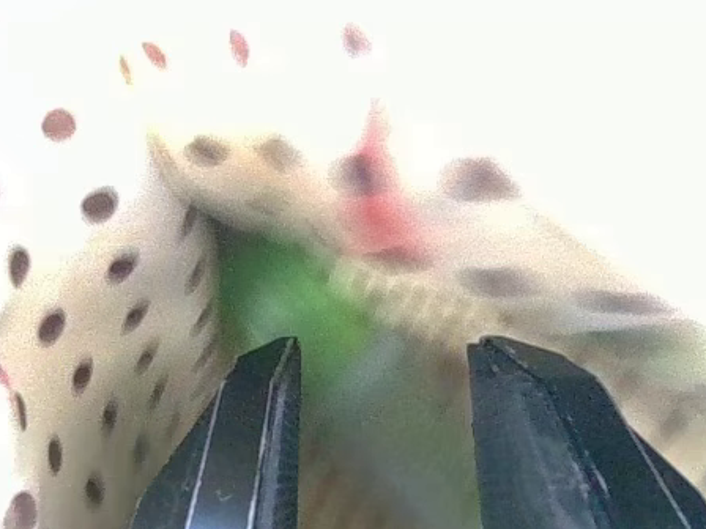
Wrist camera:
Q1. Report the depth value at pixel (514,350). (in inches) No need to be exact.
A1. 3 in

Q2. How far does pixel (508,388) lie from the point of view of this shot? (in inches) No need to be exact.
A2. 3 in

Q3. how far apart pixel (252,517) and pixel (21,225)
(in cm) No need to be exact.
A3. 4 cm

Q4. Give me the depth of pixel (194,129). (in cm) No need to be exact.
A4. 8 cm

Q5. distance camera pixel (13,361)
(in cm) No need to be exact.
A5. 7 cm

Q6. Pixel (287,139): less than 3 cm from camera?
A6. nope

